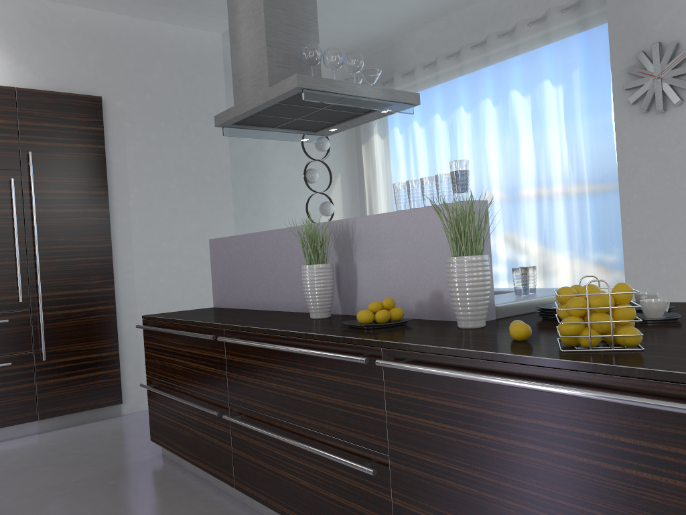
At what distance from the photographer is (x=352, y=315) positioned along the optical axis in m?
2.73

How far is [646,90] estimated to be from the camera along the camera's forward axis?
14.4 ft

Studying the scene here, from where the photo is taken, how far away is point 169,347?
10.8 ft

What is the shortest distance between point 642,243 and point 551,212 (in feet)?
2.91

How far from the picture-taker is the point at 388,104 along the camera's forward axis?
3.52m

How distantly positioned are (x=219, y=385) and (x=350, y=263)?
85cm

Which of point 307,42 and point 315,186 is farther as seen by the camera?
point 315,186

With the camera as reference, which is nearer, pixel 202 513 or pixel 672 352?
pixel 672 352

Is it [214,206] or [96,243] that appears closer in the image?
[96,243]

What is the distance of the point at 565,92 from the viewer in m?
5.01

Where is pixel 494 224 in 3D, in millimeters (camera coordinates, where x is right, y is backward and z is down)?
(1462, -5726, -313)

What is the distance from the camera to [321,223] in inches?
114

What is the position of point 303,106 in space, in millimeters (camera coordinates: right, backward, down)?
(-236, -3571, -904)

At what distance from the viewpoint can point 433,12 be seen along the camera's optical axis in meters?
5.94

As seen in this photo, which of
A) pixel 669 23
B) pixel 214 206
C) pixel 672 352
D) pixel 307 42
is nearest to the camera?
pixel 672 352

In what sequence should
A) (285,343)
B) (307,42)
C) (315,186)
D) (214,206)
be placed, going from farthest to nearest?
(315,186) > (214,206) > (307,42) > (285,343)

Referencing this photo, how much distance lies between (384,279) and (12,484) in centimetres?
241

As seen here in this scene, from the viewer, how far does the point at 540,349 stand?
1.53 meters

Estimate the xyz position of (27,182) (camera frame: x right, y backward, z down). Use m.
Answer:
(-2.27, -4.29, -0.54)

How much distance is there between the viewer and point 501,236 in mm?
5602

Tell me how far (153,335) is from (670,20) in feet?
13.7

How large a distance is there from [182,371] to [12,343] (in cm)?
180

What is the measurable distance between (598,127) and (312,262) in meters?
3.24
